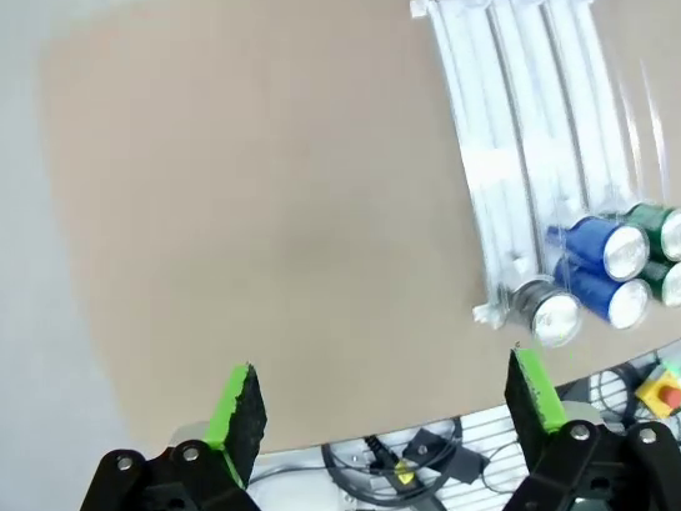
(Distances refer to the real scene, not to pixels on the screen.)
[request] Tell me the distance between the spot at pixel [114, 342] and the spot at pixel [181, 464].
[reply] ~49.9 cm
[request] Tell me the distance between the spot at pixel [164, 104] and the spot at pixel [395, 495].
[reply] ~69.4 cm
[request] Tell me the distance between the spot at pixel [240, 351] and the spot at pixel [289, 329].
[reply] ~6.7 cm
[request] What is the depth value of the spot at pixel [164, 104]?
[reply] ~46.8 cm
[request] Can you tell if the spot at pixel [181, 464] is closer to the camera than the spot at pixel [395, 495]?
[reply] yes
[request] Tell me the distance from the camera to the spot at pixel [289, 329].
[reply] ~51.8 cm
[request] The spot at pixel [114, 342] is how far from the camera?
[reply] ~52.2 cm
